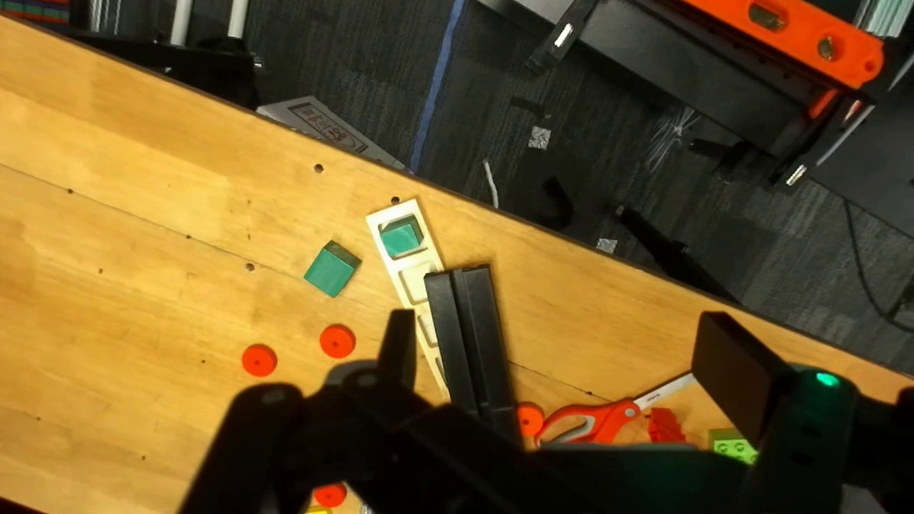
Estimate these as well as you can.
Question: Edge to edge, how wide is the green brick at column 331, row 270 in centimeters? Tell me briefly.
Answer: Roughly 3.9 cm.

